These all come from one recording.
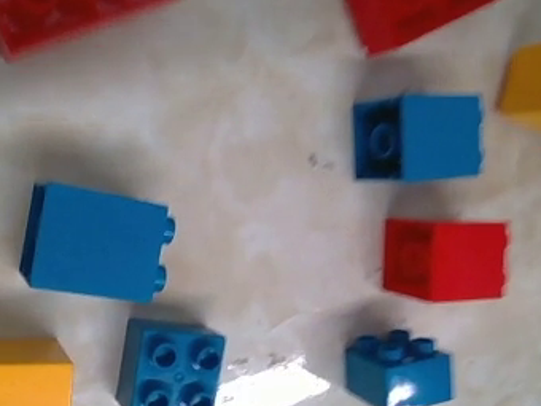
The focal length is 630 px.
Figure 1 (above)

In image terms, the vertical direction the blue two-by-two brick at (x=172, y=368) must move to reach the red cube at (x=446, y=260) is up.
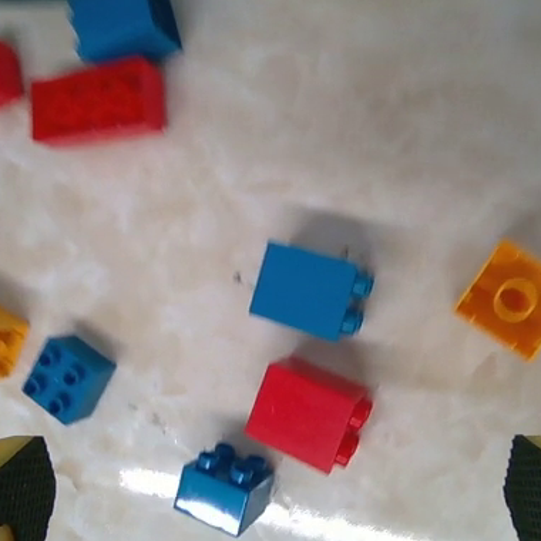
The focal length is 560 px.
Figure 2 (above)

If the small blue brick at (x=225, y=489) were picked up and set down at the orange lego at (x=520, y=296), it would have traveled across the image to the right.
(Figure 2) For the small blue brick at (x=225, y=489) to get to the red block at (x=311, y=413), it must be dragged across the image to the right.
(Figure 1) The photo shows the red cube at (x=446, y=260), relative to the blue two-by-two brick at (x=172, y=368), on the right.
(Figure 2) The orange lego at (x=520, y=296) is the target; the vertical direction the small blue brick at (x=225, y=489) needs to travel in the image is up.
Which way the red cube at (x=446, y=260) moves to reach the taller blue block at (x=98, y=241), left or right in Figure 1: left.
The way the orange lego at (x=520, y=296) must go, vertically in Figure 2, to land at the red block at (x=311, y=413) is down.
